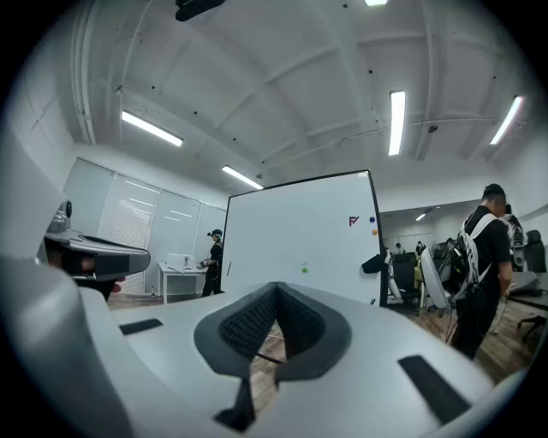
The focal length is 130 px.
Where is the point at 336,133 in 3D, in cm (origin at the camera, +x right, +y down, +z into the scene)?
(151.9, -212.3, 270.8)

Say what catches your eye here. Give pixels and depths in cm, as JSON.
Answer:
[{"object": "magnet", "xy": [305, 269], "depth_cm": 77.8}]

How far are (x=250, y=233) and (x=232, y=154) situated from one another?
3.314m

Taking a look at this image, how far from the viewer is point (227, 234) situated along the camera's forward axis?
1.184 m

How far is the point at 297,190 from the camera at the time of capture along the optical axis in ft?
3.127

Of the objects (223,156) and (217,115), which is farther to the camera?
(223,156)

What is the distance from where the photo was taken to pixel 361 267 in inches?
24.80

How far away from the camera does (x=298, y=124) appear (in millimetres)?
2607

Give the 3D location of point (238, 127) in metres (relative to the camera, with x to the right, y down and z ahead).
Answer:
(-0.914, -2.222, 2.705)

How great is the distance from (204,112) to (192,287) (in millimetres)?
4519

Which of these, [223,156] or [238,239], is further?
[223,156]

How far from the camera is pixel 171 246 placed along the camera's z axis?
2.709 metres

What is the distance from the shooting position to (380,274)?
56.9cm

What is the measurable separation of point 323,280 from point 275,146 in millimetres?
3600

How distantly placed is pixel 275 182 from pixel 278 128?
2354 millimetres

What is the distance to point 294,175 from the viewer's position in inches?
181.34

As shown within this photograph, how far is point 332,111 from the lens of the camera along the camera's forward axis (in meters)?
2.147

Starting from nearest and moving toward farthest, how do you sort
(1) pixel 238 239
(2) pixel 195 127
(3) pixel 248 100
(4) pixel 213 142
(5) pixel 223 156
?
(1) pixel 238 239, (3) pixel 248 100, (2) pixel 195 127, (4) pixel 213 142, (5) pixel 223 156
